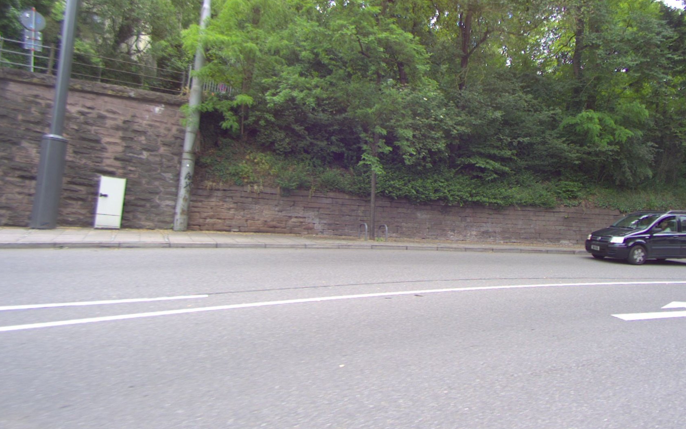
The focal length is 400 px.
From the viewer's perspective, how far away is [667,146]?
17.5 meters

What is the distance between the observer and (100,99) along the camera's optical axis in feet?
39.5

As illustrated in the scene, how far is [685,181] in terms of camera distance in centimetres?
1791

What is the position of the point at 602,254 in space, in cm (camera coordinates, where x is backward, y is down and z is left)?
(-1192, 119, -798)

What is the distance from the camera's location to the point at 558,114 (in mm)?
17676

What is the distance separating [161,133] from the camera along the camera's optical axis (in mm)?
12658

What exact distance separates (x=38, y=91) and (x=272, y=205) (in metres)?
7.10

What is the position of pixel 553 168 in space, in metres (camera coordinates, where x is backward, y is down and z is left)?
(-18.38, -2.07, -9.97)

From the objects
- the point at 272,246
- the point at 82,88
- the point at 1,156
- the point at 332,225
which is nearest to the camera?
the point at 272,246

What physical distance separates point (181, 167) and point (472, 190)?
10.9 meters

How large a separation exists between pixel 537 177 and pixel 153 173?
15.5 m

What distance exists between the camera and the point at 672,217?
37.5ft

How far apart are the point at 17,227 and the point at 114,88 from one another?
4.60 meters

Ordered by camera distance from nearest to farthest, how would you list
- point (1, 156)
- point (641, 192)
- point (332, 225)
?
point (1, 156) → point (332, 225) → point (641, 192)

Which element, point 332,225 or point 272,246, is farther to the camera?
point 332,225

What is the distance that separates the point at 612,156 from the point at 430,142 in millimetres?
9129

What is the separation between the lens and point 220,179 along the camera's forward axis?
13.4 m

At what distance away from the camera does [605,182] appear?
58.9 feet

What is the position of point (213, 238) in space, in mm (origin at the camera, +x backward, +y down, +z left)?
(-9651, 547, 3039)

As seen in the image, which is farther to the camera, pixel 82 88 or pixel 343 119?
pixel 343 119

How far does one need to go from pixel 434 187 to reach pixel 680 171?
13125 mm

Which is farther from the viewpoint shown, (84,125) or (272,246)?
(84,125)

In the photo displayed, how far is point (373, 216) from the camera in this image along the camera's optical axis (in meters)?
15.2
